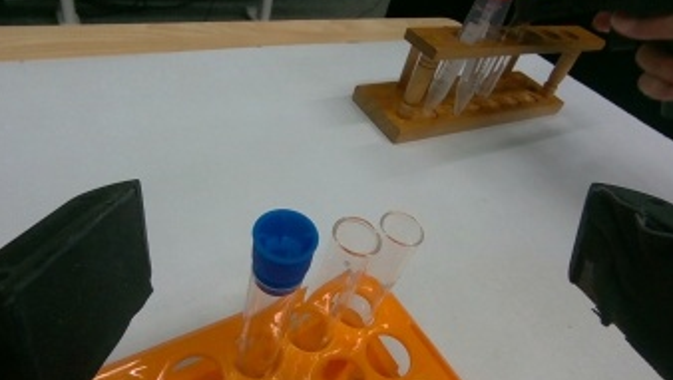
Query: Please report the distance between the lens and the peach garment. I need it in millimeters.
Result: No peach garment in view.
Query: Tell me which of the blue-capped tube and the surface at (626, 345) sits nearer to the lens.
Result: The blue-capped tube.
